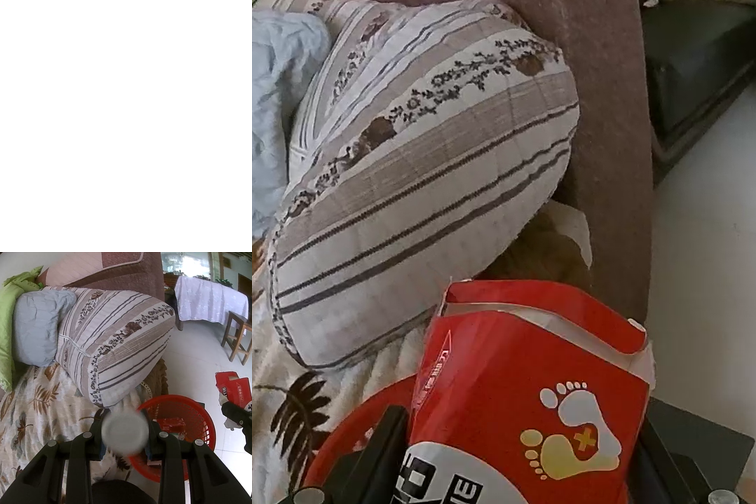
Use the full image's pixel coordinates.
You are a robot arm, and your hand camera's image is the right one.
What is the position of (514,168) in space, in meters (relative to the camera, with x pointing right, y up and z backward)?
(0.007, 0.059, -0.298)

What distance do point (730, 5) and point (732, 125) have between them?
64.0cm

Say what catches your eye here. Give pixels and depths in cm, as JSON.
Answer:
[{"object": "dark box", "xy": [702, 447], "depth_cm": 36.2}, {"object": "torn red carton", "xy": [520, 434], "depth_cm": 8.4}]

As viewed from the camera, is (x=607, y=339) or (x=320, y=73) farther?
(x=320, y=73)

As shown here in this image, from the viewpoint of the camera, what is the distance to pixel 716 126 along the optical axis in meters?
1.432

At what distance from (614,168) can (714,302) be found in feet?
1.544

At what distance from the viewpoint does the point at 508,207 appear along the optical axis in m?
0.311

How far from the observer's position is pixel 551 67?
281mm

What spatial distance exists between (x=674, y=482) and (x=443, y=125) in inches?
9.69

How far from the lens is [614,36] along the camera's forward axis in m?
0.455

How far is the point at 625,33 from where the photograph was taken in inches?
18.50

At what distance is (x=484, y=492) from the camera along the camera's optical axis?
7.7cm

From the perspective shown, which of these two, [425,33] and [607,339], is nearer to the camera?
[607,339]

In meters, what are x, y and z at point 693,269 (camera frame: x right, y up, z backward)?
(0.431, -0.033, -0.916)

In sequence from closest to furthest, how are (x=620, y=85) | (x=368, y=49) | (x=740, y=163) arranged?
(x=368, y=49)
(x=620, y=85)
(x=740, y=163)

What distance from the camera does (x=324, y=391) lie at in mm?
323

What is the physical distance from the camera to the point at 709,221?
3.383ft

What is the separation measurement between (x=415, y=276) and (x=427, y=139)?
3.73 inches
